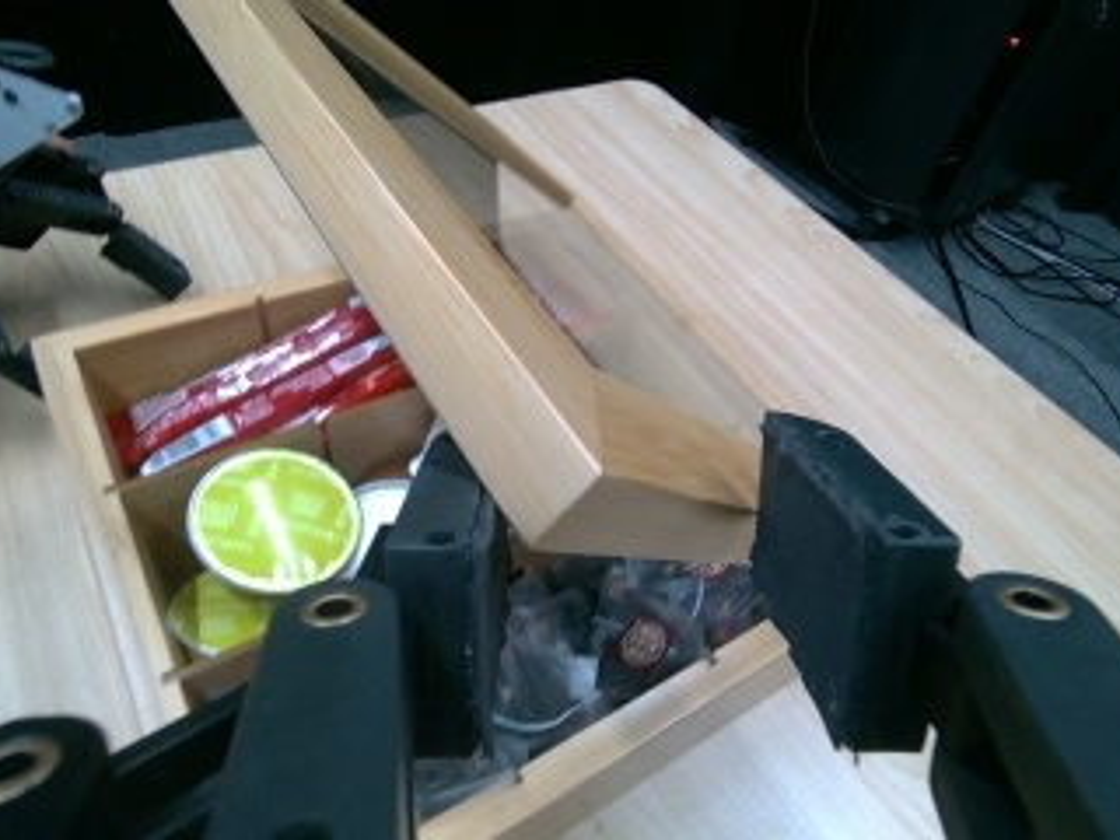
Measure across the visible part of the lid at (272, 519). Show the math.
Physical size ≈ 5.2 cm
Opposite edges: (192, 547), (352, 493)
Size in the image = √((352 − 192)² + (547 − 493)²) = 169 px
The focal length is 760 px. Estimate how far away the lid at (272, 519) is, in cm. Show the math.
Distance from the camera = focal length × physical size ÷ size in the image = 760 × 5.2 ÷ 169 = 23.4 cm
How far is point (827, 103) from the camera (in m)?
1.57
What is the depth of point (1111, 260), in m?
1.77
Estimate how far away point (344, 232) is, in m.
0.11
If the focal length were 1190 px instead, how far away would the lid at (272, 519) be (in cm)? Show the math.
Distance from the camera = focal length × physical size ÷ size in the image = 1190 × 5.2 ÷ 169 = 36.6 cm
